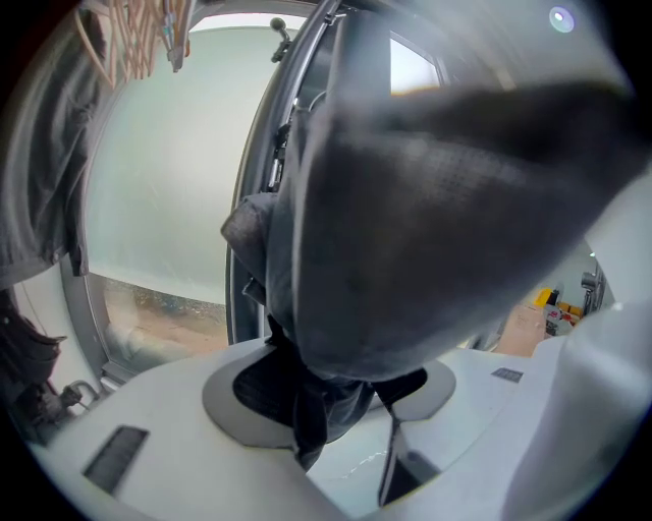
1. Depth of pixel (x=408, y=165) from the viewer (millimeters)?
41
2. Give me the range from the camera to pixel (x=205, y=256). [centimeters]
36.1
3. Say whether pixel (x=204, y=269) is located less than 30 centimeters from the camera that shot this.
Nope
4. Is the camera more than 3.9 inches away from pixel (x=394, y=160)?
Nope
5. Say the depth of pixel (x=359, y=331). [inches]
2.2
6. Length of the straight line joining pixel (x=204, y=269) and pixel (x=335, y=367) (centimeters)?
46.6
